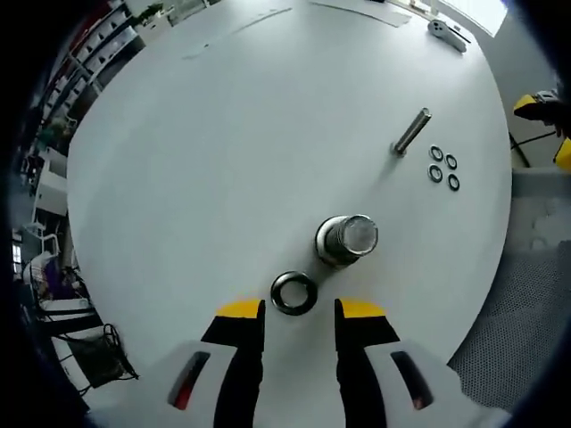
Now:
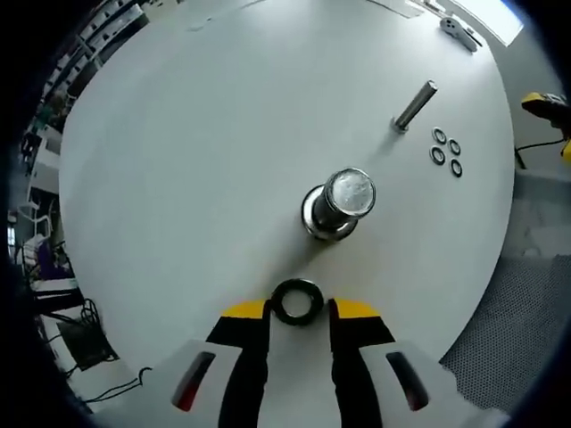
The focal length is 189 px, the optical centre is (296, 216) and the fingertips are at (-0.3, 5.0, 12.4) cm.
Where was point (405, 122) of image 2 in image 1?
[403, 147]
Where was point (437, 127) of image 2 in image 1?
[433, 144]
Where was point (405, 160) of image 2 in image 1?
[404, 183]
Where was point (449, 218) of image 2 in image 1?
[448, 230]
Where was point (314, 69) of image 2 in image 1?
[312, 98]
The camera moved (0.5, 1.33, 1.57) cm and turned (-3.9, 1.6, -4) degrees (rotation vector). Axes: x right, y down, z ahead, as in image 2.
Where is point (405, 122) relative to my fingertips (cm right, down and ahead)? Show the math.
Match in image 1: (403, 147)
Lens distortion: too large to triangulate
Depth by eye ≈ 12.9 cm
Right of the camera ≈ 9.4 cm
Down from the camera ≈ -8.1 cm
Offset = (right, down, depth) - fingertips = (9.4, -8.1, 12.9) - (-0.3, 5.0, 12.4) = (9.7, -13.1, 0.5) cm
Is that point where the fingertips would close? no
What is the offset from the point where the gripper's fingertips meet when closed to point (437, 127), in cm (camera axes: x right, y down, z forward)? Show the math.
Match in image 1: (433, 144)
Lens distortion: too large to triangulate
Depth by eye ≈ 14.1 cm
Right of the camera ≈ 14.9 cm
Down from the camera ≈ -9.4 cm
Offset = (right, down, depth) - fingertips = (14.9, -9.4, 14.1) - (-0.3, 5.0, 12.4) = (15.2, -14.4, 1.7) cm
Is that point where the fingertips would close? no
